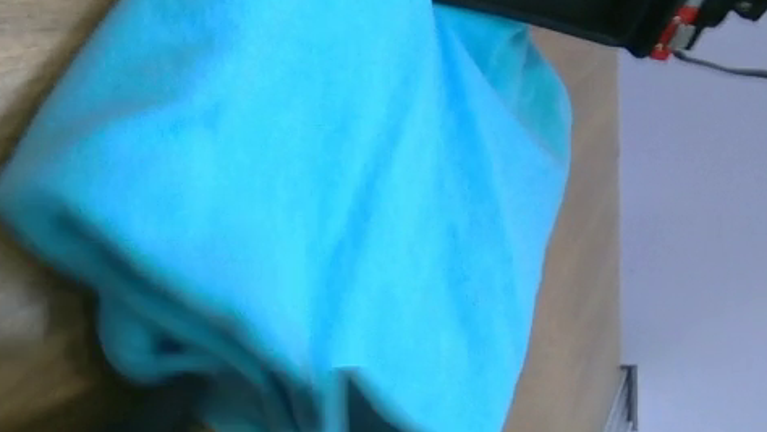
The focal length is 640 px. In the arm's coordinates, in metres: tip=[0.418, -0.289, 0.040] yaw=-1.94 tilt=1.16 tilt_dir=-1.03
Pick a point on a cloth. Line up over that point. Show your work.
Cloth: pixel (295, 164)
Going straight down, the gripper lands at: (263, 380)
Gap right in the picture ≈ 0.015 m
Gap up in the picture ≈ 0.052 m
Picture right, in the arm's axes = (cos(yaw), sin(yaw)) = (cos(-1.94), sin(-1.94)) = (-0.361, -0.933)
Picture up, in the arm's axes = (-sin(yaw), cos(yaw)) = (0.933, -0.361)
Move = gap right · picture right + gap up · picture up = 0.015 · (-0.361, -0.933) + 0.052 · (0.933, -0.361) = (0.043, -0.033) m
Target = tip + move = (0.418, -0.289) + (0.043, -0.033) = (0.461, -0.322) m
Length of the move = √(0.043² + (-0.033)²) = 0.054 m
Already lined up (within 0.02 m)? 0.054 ≥ 0.02, so no
